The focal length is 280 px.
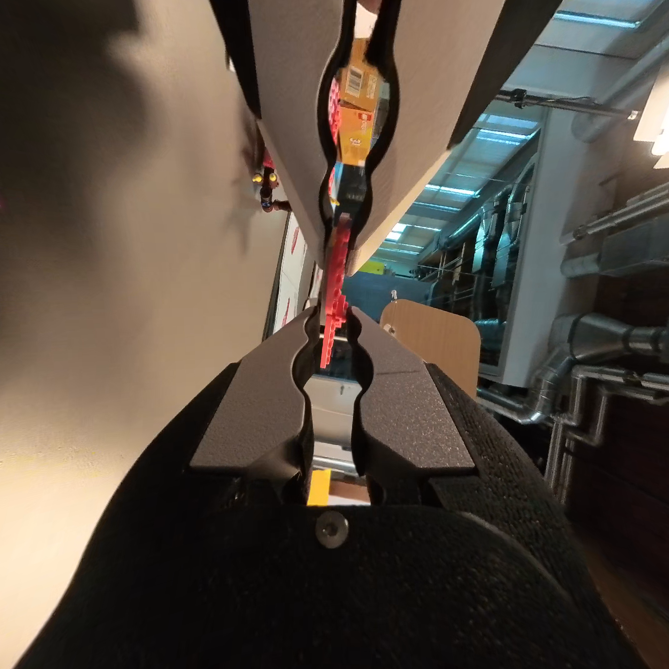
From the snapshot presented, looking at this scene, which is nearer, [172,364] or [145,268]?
[145,268]

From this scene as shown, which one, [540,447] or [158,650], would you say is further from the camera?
[540,447]

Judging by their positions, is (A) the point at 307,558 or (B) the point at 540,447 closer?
(A) the point at 307,558

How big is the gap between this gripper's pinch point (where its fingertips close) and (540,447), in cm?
384.2

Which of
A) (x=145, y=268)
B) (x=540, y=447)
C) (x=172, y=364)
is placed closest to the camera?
(x=145, y=268)

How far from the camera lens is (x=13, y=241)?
0.064 m

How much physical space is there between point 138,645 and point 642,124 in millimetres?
1292

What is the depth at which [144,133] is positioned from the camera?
95 millimetres

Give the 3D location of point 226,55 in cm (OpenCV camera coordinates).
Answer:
(-5.1, -13.1, 13.2)

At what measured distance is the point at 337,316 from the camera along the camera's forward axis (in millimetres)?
134

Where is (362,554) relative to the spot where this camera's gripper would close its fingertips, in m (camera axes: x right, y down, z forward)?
(0.005, 0.050, -0.106)

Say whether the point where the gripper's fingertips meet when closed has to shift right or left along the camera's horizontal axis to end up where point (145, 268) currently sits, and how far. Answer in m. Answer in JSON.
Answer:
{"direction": "left", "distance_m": 0.071}

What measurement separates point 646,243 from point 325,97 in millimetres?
2954

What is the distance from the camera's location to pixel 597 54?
8.677ft

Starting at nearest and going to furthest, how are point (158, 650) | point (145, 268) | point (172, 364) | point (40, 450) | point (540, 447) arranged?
point (158, 650)
point (40, 450)
point (145, 268)
point (172, 364)
point (540, 447)

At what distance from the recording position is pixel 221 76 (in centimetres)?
13.2

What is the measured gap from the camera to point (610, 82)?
8.698 feet

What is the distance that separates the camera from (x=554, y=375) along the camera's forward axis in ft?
8.458

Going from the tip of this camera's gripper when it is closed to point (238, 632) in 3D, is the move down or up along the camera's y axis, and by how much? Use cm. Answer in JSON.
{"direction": "down", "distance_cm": 5.5}

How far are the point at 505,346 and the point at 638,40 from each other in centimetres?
290.0

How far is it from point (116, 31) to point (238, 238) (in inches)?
4.15

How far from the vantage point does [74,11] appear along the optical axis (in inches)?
2.67

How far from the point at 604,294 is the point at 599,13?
242.3 centimetres

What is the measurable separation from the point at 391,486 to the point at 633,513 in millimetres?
3355

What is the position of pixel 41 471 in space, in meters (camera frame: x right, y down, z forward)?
(-0.084, 0.039, 0.081)

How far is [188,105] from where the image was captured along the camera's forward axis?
113mm

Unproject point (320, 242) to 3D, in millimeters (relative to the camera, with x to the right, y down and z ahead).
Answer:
(-6, -39, 118)
